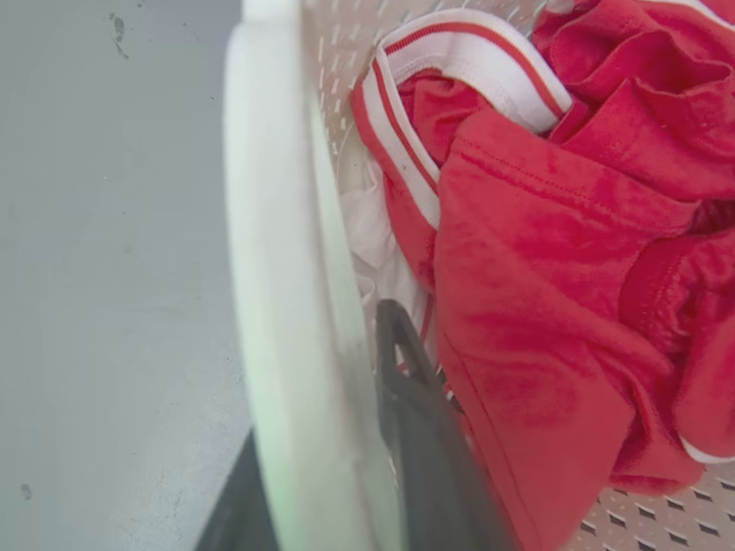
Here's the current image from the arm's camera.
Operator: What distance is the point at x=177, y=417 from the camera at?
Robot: The point at x=177, y=417 is at a depth of 0.432 m.
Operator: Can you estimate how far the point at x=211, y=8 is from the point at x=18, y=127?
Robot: The point at x=211, y=8 lies at a distance from the point at x=18, y=127 of about 0.200 m.
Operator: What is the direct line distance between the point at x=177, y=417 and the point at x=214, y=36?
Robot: The estimated distance from the point at x=214, y=36 to the point at x=177, y=417 is 0.344 m.
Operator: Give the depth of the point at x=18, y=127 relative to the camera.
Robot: The point at x=18, y=127 lies at roughly 0.417 m from the camera.
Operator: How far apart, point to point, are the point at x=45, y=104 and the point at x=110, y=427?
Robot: The distance from the point at x=45, y=104 to the point at x=110, y=427 is 0.295 m.
